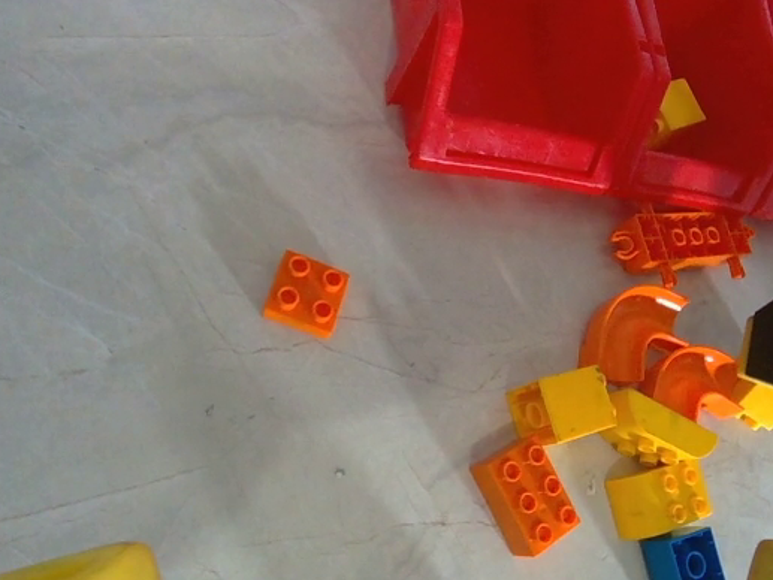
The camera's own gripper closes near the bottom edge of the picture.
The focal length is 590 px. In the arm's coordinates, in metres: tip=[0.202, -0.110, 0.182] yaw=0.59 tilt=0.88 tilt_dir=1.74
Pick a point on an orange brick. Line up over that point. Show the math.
Orange brick: pixel (308, 290)
Spot straight below the gripper: (266, 560)
Offset right in the image: about 0.005 m
Offset up in the image: about 0.114 m
Image right, in the arm's axes = (cos(yaw), sin(yaw)) = (cos(0.59), sin(0.59)) = (0.831, 0.556)
Image up, in the arm's axes = (-sin(yaw), cos(yaw)) = (-0.556, 0.831)
Move = offset right * image right + offset up * image up = 0.005 * (0.831, 0.556) + 0.114 * (-0.556, 0.831) = (-0.059, 0.098) m
New position = tip + move = (0.202, -0.110) + (-0.059, 0.098) = (0.143, -0.012) m
Length of the move = sqrt((-0.059)^2 + 0.098^2) = 0.114 m
Already lined up (within 0.02 m)? 0.114 >= 0.02, so no
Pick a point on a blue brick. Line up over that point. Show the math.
Blue brick: pixel (684, 565)
Spot straight below the gripper: (266, 560)
Offset right in the image: about 0.202 m
Offset up in the image: about -0.005 m
Image right, in the arm's axes = (cos(yaw), sin(yaw)) = (cos(0.59), sin(0.59)) = (0.831, 0.556)
Image up, in the arm's axes = (-sin(yaw), cos(yaw)) = (-0.556, 0.831)
Move = offset right * image right + offset up * image up = 0.202 * (0.831, 0.556) + (-0.005) * (-0.556, 0.831) = (0.171, 0.108) m
New position = tip + move = (0.202, -0.110) + (0.171, 0.108) = (0.373, -0.002) m
Length of the move = sqrt(0.171^2 + 0.108^2) = 0.202 m
Already lined up (within 0.02 m)? 0.202 >= 0.02, so no
